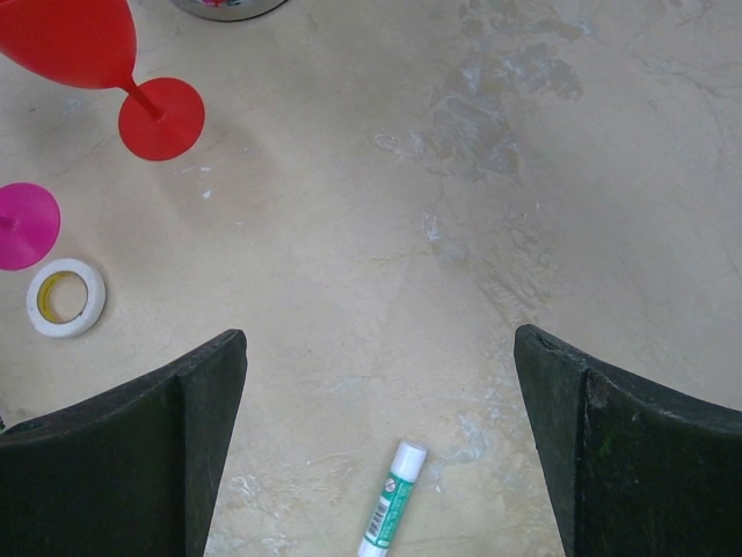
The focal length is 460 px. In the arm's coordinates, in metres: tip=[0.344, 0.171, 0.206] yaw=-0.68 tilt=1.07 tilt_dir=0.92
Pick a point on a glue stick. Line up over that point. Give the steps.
Glue stick: at (385, 521)
Going straight down, the gripper lands at: (390, 352)
Error right in the picture ≈ -0.004 m
Error up in the picture ≈ -0.114 m
Picture right, in the arm's axes = (cos(yaw), sin(yaw)) = (cos(-0.68), sin(-0.68)) = (0.778, -0.629)
Picture up, in the arm's axes = (-sin(yaw), cos(yaw)) = (0.629, 0.778)
Move = error right * picture right + error up * picture up = -0.004 * (0.778, -0.629) + (-0.114) * (0.629, 0.778) = (-0.075, -0.086) m
New position = tip + move = (0.344, 0.171) + (-0.075, -0.086) = (0.269, 0.085) m
Length of the move = sqrt((-0.075)^2 + (-0.086)^2) = 0.114 m
Lined up before the move (within 0.02 m)? 0.114 >= 0.02, so no
